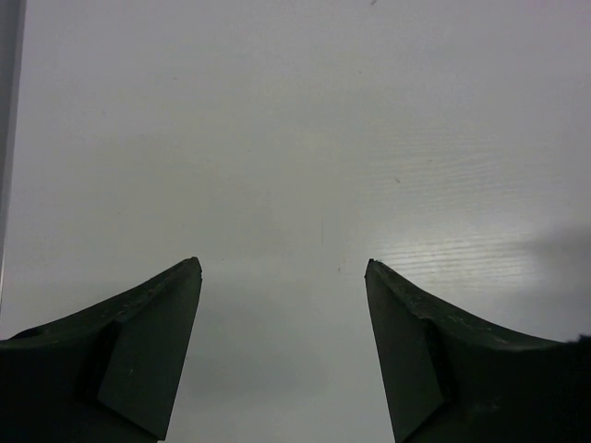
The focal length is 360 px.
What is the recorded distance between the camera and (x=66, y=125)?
0.345 m

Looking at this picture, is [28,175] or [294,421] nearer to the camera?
[294,421]

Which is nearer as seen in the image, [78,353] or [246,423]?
[78,353]

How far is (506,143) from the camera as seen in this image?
0.315m

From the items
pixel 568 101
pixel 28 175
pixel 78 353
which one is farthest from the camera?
pixel 28 175

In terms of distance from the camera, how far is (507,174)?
31.0cm

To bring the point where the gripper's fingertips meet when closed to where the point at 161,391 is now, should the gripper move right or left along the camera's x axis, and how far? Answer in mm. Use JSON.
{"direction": "left", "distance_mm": 35}

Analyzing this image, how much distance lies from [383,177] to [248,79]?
0.512ft

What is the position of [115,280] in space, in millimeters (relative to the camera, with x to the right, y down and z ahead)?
(-162, 51, 318)

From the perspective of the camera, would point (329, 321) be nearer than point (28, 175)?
Yes

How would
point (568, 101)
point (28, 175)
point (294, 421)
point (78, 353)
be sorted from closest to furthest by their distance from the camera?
point (78, 353) → point (294, 421) → point (568, 101) → point (28, 175)

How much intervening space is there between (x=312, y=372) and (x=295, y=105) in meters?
0.234

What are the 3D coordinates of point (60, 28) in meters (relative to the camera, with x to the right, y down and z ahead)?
(-0.241, -0.196, 0.362)

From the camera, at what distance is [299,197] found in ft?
1.047

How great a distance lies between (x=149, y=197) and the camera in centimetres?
32.8

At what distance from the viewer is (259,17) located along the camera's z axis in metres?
0.350

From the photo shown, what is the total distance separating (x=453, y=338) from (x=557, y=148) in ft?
1.052

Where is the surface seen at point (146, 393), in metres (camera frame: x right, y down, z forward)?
(-0.042, 0.047, 0.098)

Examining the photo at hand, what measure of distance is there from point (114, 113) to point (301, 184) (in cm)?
19.3

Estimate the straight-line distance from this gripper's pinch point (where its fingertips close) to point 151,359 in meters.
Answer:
0.063

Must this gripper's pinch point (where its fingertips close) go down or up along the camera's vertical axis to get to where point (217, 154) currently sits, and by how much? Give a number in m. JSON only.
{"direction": "up", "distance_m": 0.080}

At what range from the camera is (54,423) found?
65 mm

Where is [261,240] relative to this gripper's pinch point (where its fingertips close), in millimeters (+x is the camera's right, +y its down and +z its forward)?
(-26, -3, 166)

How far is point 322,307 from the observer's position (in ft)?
0.994

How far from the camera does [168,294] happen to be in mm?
113

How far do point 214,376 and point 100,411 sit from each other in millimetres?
244

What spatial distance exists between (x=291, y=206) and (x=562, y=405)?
0.279 meters
